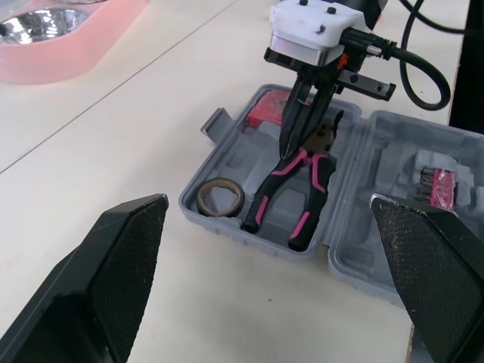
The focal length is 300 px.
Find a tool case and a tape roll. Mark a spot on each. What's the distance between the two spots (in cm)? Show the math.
Tool case: pixel (382, 151), depth ≈ 28.5 cm
Tape roll: pixel (222, 183), depth ≈ 26.9 cm
Gap across the image ≈ 15.7 cm
Depth gap = 28.5 - 26.9 = 1.6 cm
Straight-line distance = √(gap across the image² + depth gap²) = √(15.7² + 1.6²) = 15.8 cm
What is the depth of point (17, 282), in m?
0.22
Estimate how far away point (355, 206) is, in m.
0.25
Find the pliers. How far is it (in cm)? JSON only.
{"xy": [314, 150], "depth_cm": 28.7}
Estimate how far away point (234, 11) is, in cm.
52.6
